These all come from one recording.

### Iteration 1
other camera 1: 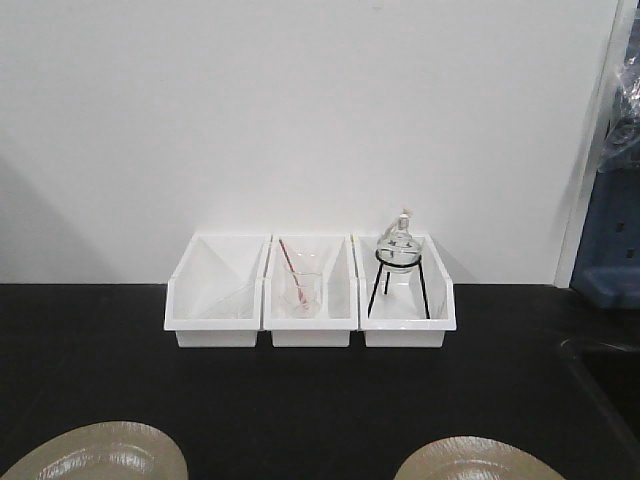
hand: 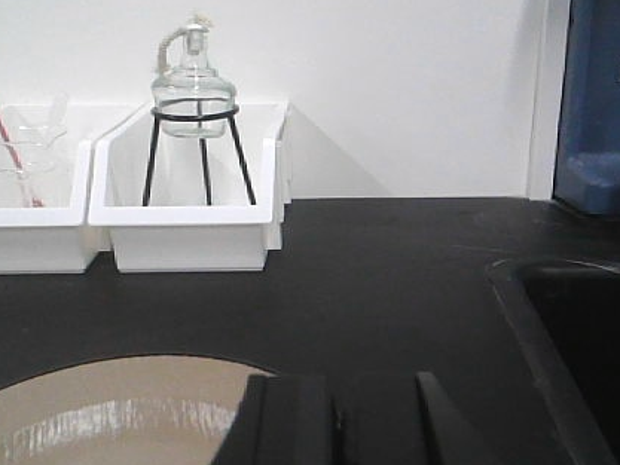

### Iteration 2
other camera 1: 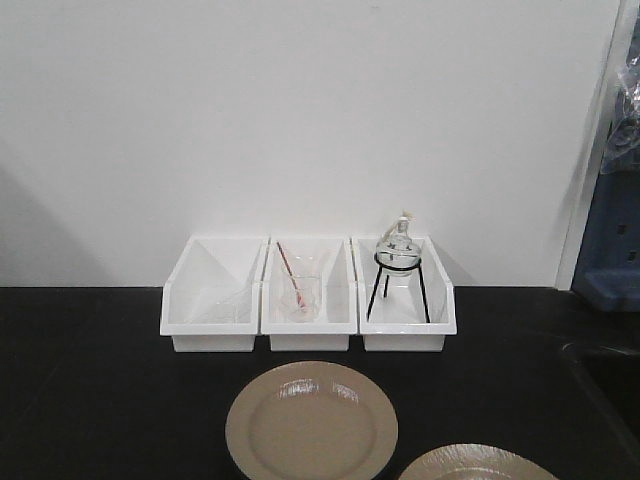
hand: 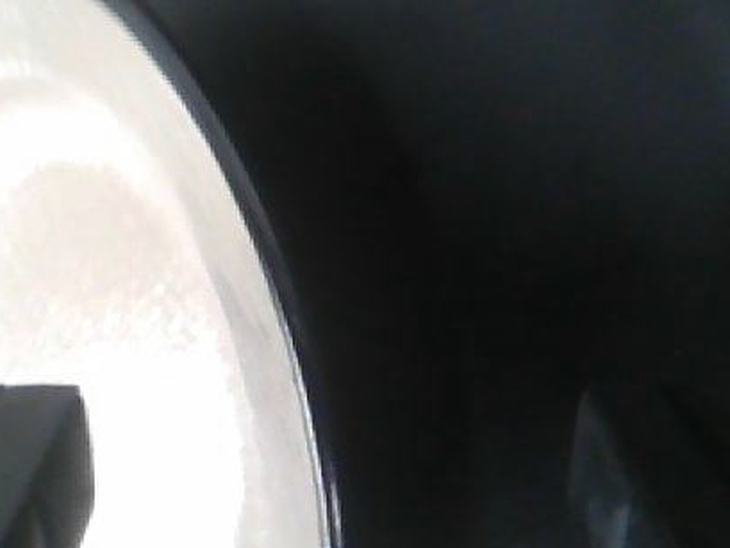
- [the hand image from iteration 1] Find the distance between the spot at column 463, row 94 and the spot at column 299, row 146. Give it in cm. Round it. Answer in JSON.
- {"estimate_cm": 19}
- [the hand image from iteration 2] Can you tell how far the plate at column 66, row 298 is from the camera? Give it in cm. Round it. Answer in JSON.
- {"estimate_cm": 22}
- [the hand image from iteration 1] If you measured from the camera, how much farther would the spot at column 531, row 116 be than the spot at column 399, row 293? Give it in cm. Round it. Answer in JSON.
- {"estimate_cm": 20}
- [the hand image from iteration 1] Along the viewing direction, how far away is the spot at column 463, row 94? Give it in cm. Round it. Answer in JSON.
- {"estimate_cm": 80}
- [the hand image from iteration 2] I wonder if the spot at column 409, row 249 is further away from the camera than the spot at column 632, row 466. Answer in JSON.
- {"estimate": true}
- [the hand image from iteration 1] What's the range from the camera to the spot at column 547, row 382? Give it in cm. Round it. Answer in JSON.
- {"estimate_cm": 48}
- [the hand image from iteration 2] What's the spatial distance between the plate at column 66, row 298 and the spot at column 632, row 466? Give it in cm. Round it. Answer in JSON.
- {"estimate_cm": 17}
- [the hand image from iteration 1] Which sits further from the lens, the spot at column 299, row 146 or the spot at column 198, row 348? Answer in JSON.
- {"estimate": "spot at column 299, row 146"}
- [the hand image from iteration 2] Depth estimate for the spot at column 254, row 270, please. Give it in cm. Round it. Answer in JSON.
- {"estimate_cm": 14}
